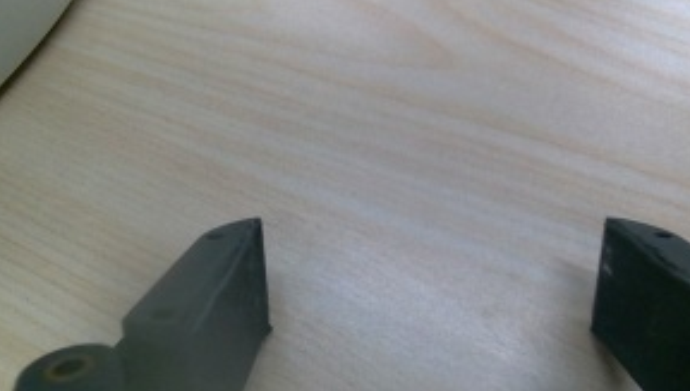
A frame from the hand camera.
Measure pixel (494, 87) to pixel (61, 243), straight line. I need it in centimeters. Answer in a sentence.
The distance from pixel (494, 87) to pixel (61, 243) is 11 cm.

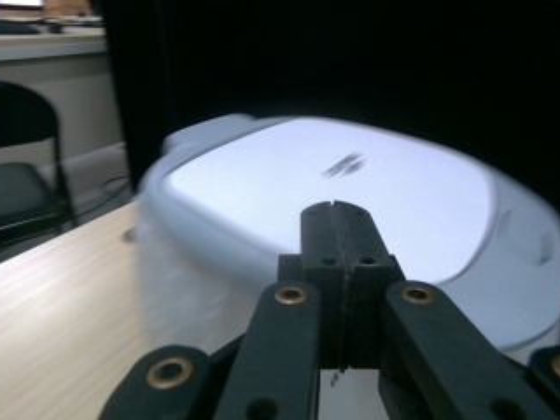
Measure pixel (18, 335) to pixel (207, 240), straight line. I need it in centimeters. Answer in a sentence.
The distance from pixel (18, 335) to pixel (207, 240) is 36 cm.

